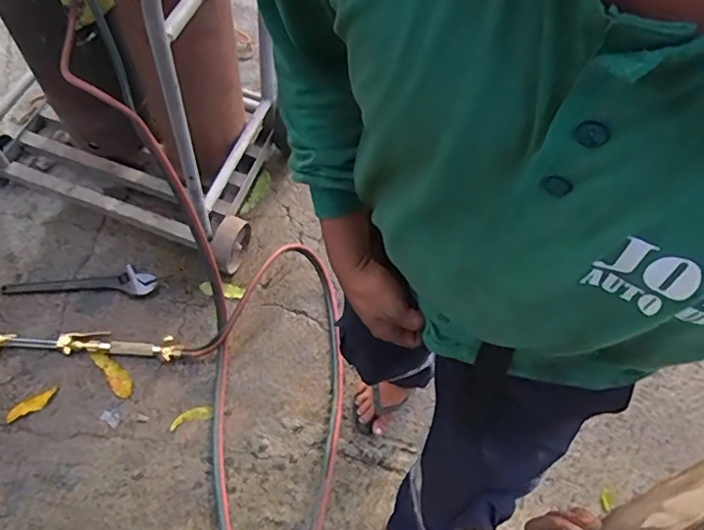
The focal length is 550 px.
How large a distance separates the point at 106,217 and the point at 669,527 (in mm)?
1527

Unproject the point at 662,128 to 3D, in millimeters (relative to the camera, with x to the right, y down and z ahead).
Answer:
(109, -48, 200)

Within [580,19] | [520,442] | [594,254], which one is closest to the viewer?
[580,19]

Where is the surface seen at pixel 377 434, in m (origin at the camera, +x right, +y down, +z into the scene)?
(0.063, 0.416, 1.362)

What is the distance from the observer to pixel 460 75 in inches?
9.24

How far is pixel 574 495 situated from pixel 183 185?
1255mm

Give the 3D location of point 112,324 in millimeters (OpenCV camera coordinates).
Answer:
(-638, 158, 1443)

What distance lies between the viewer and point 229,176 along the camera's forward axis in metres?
1.454

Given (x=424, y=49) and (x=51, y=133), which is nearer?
(x=424, y=49)

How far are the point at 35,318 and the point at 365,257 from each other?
125.1 centimetres

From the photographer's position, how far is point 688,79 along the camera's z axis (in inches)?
7.31

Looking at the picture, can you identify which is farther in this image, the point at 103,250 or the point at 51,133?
the point at 51,133

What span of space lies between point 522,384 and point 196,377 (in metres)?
0.975

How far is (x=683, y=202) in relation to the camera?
21.2 centimetres

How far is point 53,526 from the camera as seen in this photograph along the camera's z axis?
122.3cm

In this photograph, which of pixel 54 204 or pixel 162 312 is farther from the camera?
pixel 54 204

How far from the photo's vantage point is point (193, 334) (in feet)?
4.611

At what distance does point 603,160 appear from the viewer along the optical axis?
0.737 ft

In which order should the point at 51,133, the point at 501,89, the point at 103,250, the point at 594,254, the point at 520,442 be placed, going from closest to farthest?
the point at 501,89, the point at 594,254, the point at 520,442, the point at 103,250, the point at 51,133

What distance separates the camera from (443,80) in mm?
242

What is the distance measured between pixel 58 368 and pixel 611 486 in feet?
4.864

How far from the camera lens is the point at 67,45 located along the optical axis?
107.6cm

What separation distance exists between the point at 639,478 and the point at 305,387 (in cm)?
93.4
